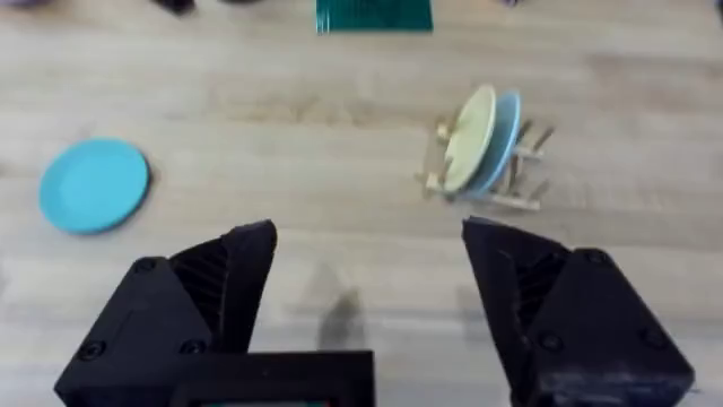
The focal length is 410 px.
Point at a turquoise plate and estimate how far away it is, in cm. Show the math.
Location: (95, 183)
Opposite edges: (40, 186), (150, 186)
Apparent size = 150 − 40 = 110 px
Real size ≈ 12.0 cm
Distance = focal length × real size / apparent size = 410 × 12.0 / 110 = 44.7 cm
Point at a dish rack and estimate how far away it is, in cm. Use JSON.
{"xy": [507, 187], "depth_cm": 48.3}
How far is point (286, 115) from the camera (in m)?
0.508
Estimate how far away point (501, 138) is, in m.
0.391
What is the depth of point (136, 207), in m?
0.455
